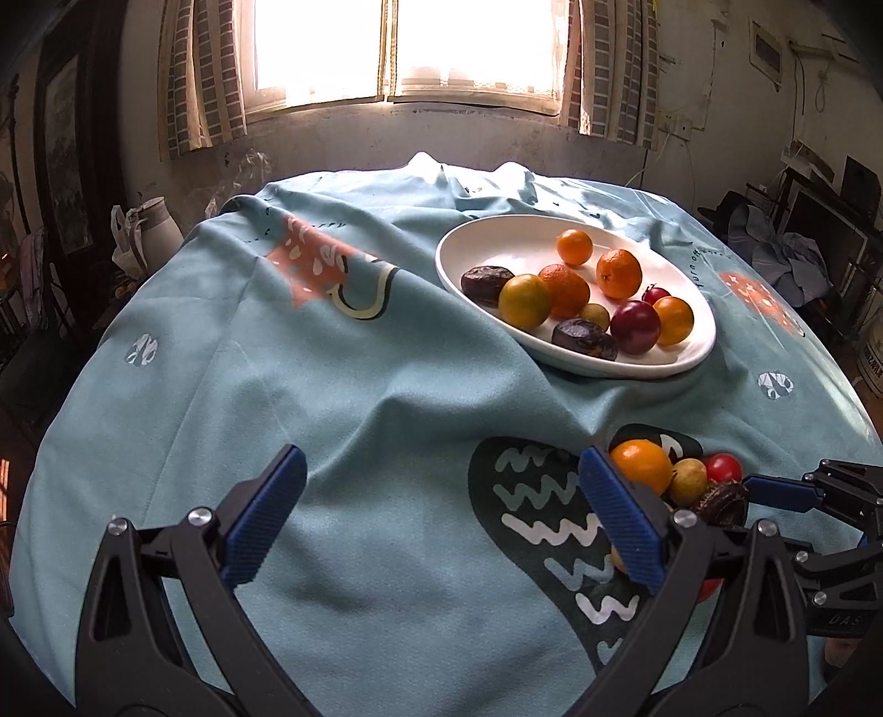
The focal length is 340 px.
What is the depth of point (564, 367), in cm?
19.2
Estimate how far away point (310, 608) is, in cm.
10.7
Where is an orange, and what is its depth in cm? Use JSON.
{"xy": [617, 274], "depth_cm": 25.9}
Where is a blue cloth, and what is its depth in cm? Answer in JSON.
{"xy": [440, 571], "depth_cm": 12.6}
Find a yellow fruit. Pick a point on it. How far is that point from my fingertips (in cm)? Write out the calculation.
Where the fingertips would meet: pixel (440, 438), depth ~ 13.1 cm
Yellow fruit: pixel (525, 297), depth ~ 21.9 cm
Forward = object depth - fingertip depth = 21.9 - 13.1 = 8.8 cm
Right of the fingertips ~ 5.6 cm
Down from the fingertips ~ -6.9 cm
Straight-line distance = sqrt(forward**2 + right**2 + down**2) = sqrt(8.8**2 + 5.6**2 + (-6.9)**2) = 12.5 cm
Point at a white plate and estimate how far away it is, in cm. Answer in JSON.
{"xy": [519, 242], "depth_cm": 34.4}
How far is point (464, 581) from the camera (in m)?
0.123
